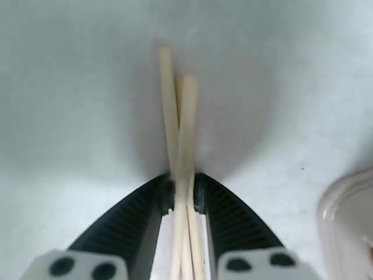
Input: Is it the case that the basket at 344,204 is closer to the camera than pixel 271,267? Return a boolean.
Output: false
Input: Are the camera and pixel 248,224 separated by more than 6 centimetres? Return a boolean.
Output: true
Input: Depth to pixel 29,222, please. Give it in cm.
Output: around 12.4 centimetres
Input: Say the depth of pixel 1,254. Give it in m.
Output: around 0.128 metres
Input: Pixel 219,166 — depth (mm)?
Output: around 122 millimetres
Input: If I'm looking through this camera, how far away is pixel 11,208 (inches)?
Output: around 4.8 inches
